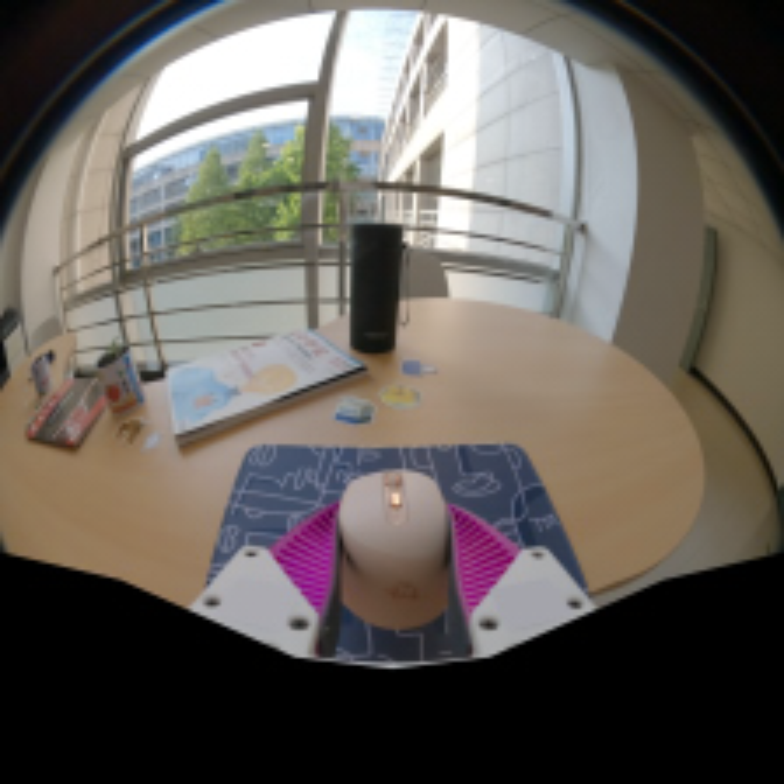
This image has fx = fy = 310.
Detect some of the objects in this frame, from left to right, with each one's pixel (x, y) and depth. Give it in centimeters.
1. white book: [222, 390]; 37.6 cm
2. dark blue mouse pad: [278, 488]; 26.4 cm
3. black tumbler: [376, 250]; 42.4 cm
4. yellow sticker: [397, 397]; 40.9 cm

